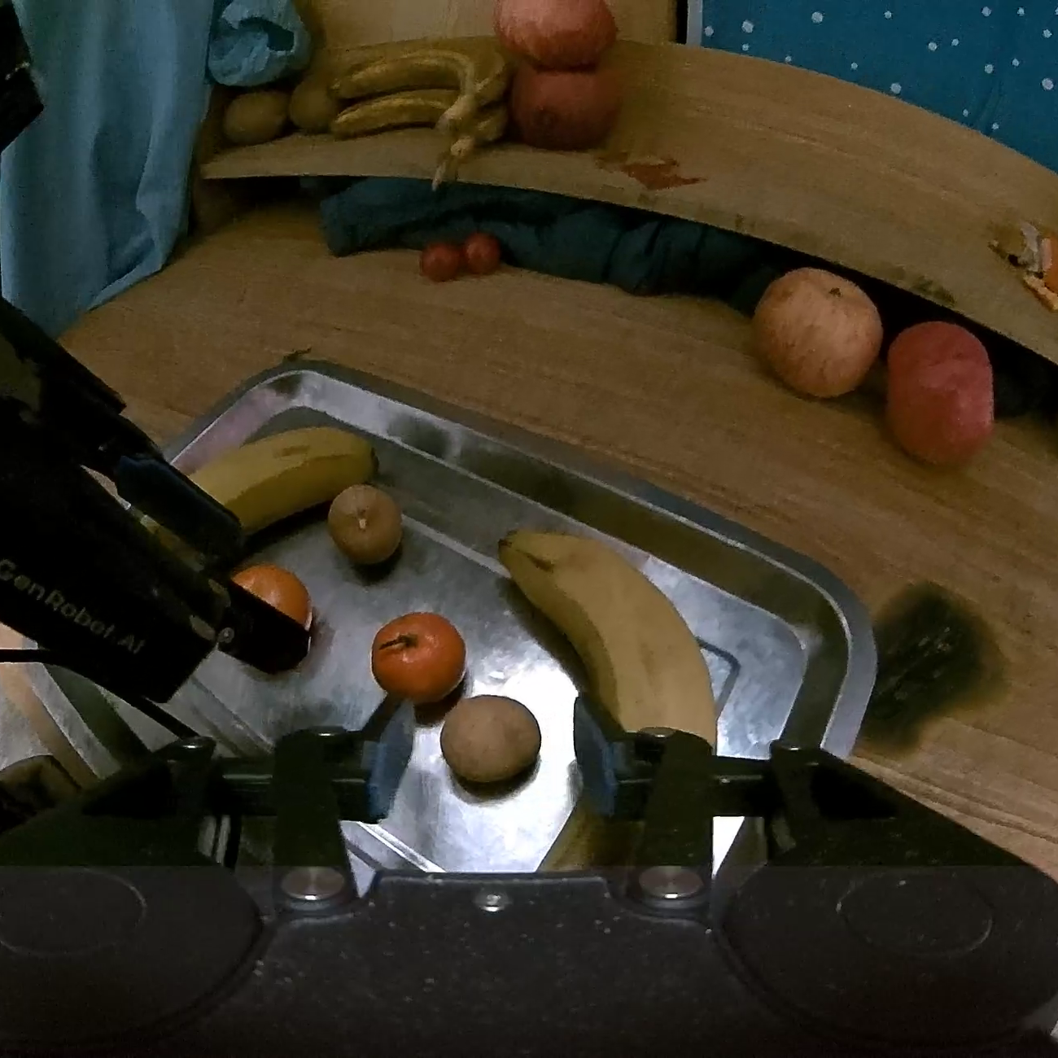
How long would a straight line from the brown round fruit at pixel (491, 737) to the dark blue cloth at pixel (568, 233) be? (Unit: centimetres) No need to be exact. 28 centimetres
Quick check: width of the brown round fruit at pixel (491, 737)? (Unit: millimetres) 29 millimetres
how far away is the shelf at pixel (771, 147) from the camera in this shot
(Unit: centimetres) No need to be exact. 28 centimetres
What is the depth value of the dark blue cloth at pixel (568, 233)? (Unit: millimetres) 314 millimetres
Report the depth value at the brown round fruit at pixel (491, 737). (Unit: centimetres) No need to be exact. 17 centimetres
